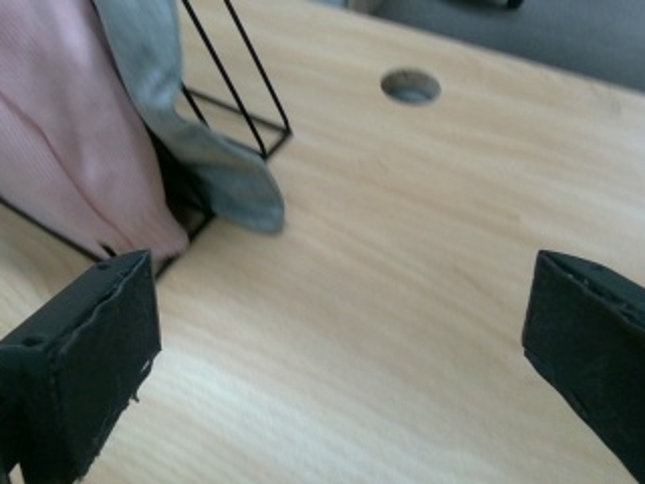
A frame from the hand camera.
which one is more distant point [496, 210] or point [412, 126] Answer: point [412, 126]
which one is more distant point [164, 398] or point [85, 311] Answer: point [164, 398]
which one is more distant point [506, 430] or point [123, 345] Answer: point [506, 430]
